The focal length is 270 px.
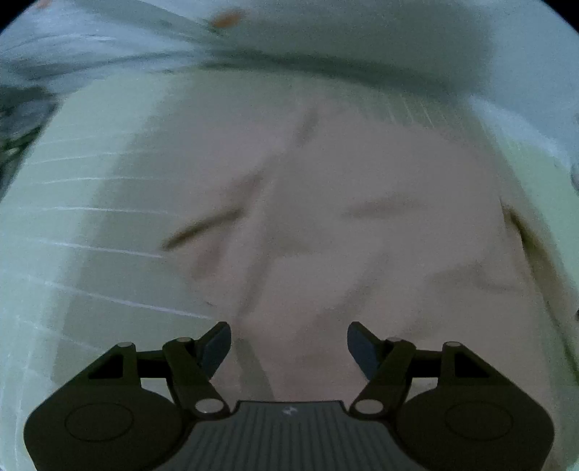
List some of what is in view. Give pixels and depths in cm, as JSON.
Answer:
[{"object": "green checked sheet", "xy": [72, 225], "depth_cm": 22.6}]

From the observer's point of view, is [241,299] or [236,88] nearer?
[241,299]

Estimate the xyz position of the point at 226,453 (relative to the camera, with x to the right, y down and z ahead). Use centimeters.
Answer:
(-1.3, 4.0, 4.2)

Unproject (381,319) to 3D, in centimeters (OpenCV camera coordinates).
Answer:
(7.1, 5.1, 19.9)

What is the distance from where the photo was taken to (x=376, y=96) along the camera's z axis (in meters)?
0.386

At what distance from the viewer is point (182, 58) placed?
403 mm

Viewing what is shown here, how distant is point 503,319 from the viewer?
0.701 ft

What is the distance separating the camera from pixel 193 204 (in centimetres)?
24.7

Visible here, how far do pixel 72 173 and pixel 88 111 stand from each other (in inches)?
7.07

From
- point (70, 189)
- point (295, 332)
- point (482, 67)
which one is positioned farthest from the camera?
point (482, 67)

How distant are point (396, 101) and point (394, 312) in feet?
1.226

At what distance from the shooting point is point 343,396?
6.65 inches

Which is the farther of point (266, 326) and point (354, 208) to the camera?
point (354, 208)

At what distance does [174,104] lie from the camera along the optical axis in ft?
1.099

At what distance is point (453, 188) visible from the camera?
29.4cm

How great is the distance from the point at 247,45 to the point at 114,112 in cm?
26.3

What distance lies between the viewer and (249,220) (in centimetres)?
24.2

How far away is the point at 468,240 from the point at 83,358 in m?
0.398
